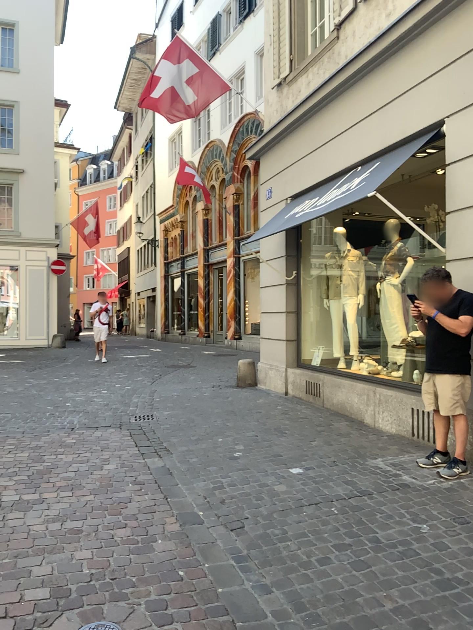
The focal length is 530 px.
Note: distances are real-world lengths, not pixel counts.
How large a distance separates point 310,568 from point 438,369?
6.21 ft

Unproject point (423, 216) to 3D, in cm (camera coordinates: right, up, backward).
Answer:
(160, 83, -454)

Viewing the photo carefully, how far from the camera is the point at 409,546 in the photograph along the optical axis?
9.29ft

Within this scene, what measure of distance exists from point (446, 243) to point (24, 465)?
154 inches

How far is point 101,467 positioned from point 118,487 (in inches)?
20.3

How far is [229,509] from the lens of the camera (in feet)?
11.2

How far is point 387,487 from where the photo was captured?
3.69 metres

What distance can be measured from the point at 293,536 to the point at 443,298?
208 centimetres

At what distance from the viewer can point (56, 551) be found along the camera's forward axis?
2791mm

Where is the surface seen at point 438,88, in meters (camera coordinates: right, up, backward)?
(1.72, 1.93, -4.54)

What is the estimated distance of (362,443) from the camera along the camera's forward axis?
15.8ft

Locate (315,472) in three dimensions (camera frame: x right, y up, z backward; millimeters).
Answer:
(597, -1223, -4062)

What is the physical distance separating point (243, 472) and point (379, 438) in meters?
1.55

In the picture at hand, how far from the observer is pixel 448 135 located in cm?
440

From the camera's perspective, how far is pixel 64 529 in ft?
10.1

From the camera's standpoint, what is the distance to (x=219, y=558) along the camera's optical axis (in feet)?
9.08

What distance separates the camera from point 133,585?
247 centimetres
